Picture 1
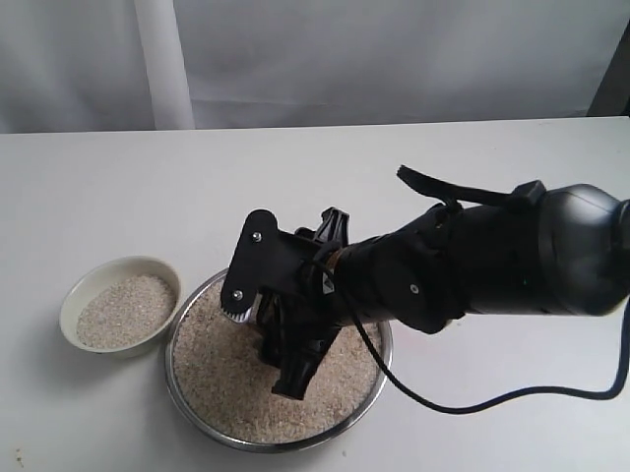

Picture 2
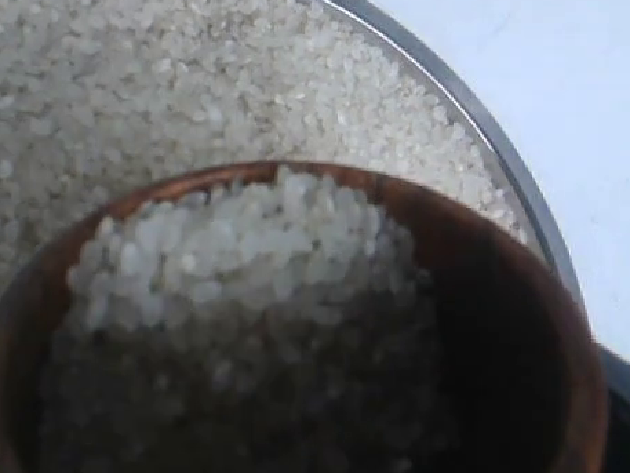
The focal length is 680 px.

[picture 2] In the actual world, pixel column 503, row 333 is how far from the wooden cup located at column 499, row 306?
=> 0.004 metres
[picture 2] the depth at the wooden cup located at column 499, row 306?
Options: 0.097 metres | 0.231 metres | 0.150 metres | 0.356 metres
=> 0.097 metres
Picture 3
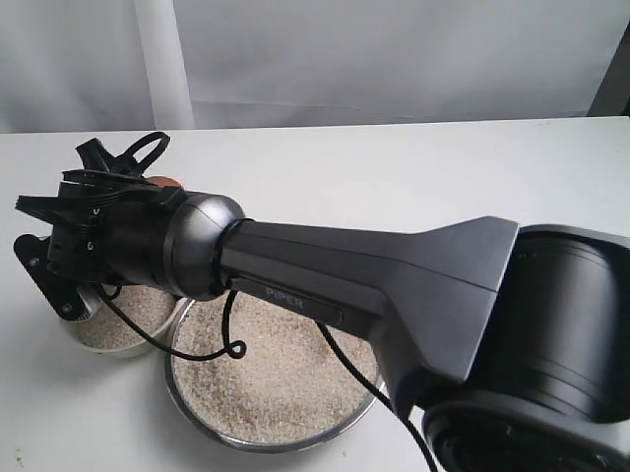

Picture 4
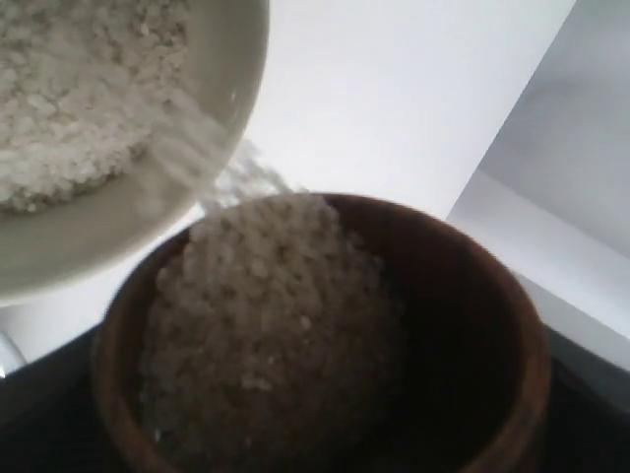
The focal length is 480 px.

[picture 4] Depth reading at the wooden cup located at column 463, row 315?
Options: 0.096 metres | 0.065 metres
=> 0.096 metres
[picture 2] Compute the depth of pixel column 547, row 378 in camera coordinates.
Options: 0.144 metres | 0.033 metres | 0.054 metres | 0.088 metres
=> 0.088 metres
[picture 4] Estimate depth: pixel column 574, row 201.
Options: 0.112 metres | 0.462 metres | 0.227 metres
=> 0.462 metres
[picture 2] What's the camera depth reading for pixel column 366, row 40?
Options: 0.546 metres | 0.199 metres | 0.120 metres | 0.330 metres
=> 0.199 metres
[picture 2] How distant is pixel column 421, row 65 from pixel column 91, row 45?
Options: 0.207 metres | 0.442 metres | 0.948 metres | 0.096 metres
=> 0.096 metres
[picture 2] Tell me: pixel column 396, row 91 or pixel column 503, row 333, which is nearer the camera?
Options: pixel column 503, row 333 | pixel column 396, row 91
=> pixel column 503, row 333
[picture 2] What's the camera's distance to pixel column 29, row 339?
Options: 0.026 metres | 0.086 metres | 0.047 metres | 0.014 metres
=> 0.086 metres
